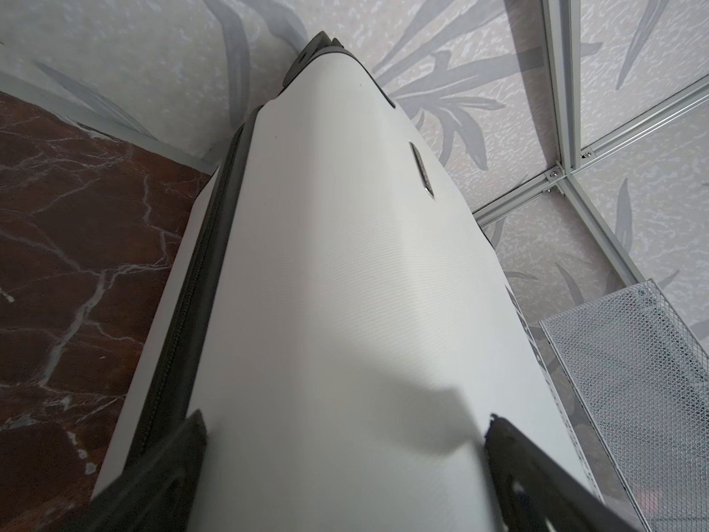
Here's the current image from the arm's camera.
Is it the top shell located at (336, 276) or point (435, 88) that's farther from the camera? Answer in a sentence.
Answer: Comparing how far the top shell located at (336, 276) and point (435, 88) are from the camera, the farther is point (435, 88).
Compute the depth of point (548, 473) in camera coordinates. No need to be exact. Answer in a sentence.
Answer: The z-distance from the camera to point (548, 473) is 0.07 m.
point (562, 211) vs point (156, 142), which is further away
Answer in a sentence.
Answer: Of the two, point (562, 211) and point (156, 142), the farther is point (562, 211).
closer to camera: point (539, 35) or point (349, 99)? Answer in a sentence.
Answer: Between point (539, 35) and point (349, 99), the lens is nearest to point (349, 99).
